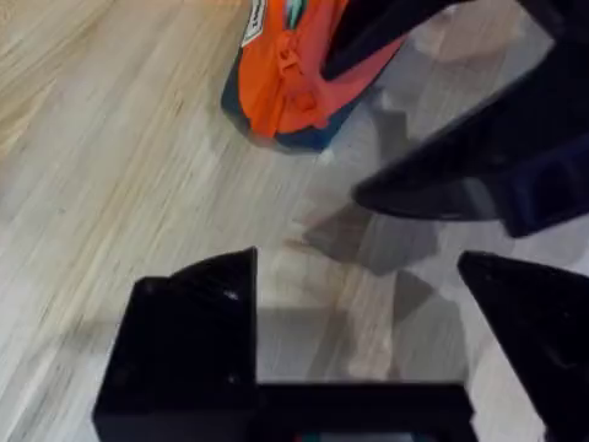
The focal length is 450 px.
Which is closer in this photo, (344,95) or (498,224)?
(344,95)

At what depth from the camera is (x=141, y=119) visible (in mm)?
292

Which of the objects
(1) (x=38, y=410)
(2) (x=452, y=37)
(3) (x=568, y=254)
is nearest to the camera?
(1) (x=38, y=410)

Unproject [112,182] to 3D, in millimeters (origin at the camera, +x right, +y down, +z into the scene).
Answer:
(-116, -25, 277)

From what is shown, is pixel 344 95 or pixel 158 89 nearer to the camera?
pixel 344 95

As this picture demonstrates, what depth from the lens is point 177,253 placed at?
0.889 feet

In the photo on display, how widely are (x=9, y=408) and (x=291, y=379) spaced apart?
0.520 ft

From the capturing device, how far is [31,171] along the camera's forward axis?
0.894 ft

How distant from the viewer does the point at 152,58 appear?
1.001 ft

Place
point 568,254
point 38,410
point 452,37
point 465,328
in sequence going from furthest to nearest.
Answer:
point 452,37
point 568,254
point 465,328
point 38,410

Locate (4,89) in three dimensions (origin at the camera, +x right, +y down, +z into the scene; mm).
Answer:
(-193, -88, 285)

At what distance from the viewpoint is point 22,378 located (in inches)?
9.45

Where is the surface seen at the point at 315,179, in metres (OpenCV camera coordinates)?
(0.014, -0.027, 0.296)

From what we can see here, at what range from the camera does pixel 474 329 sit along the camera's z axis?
0.927 ft

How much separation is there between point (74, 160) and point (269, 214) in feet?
0.428

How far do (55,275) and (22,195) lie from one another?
56 mm

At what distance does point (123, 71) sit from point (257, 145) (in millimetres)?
106

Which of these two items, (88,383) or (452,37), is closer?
(88,383)

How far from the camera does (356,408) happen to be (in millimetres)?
104

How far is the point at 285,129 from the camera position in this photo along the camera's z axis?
0.887ft

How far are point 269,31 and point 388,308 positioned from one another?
0.574ft

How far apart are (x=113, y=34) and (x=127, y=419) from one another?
0.277m

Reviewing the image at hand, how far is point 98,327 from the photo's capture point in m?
0.253
